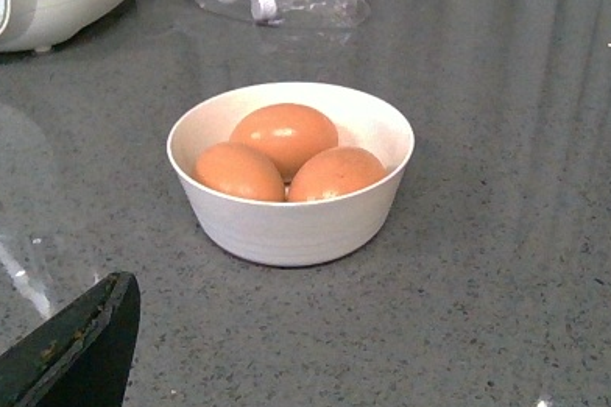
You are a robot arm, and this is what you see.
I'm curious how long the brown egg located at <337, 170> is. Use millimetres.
Approx. 43 mm.
